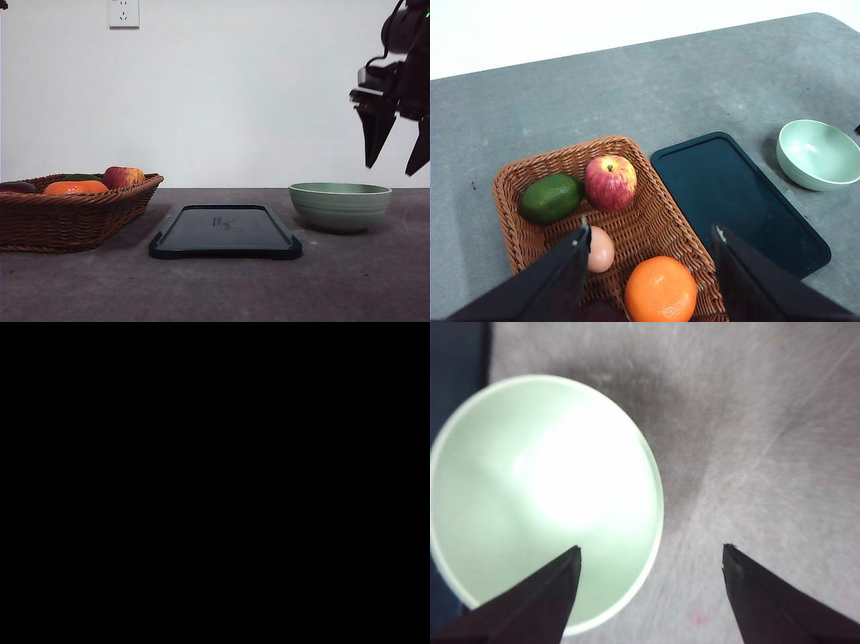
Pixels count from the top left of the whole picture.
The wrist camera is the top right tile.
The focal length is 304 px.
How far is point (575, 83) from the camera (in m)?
0.637
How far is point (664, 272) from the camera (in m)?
0.327
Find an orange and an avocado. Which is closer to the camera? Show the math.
Orange: pixel (661, 288), depth ≈ 31.6 cm
Avocado: pixel (550, 197), depth ≈ 38.3 cm
Compare the depths: 31.6 < 38.3
Closer to the camera: orange
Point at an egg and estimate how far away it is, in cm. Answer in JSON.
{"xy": [600, 248], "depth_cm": 36.0}
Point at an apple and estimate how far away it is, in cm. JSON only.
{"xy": [610, 183], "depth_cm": 38.5}
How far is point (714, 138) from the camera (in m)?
0.561
